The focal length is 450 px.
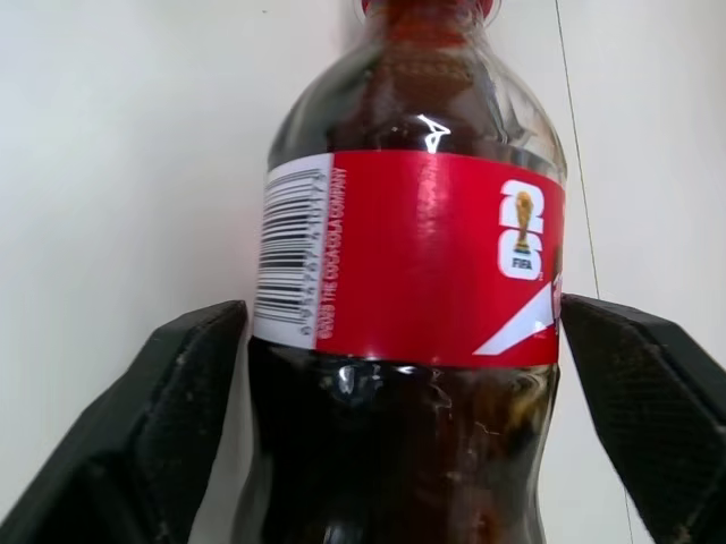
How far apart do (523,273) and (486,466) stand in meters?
0.032

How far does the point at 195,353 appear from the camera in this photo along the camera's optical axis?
0.071 meters

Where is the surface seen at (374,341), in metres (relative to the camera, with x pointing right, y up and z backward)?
(0.003, -0.011, -0.069)

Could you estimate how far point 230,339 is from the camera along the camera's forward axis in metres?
0.088

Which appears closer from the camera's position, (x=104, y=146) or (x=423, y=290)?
(x=423, y=290)

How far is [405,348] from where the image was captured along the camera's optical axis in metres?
0.068

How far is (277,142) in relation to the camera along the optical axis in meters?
0.087

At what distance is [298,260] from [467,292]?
0.028 meters

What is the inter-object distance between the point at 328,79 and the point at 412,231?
3.6 centimetres

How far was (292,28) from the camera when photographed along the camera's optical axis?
12.1 cm

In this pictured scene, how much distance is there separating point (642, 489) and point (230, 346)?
0.076 m

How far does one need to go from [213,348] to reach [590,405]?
72mm

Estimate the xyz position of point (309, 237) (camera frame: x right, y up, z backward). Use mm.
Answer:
(-8, 6, -74)

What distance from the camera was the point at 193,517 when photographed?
0.072m

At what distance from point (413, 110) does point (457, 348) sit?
1.55 inches

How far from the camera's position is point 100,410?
0.197 ft

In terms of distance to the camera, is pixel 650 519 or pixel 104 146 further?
pixel 104 146

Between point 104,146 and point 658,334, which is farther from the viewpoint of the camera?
point 104,146

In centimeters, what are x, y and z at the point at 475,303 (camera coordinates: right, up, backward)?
(1.9, -0.5, -7.1)

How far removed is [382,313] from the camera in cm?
6.9

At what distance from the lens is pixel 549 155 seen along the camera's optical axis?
0.083m
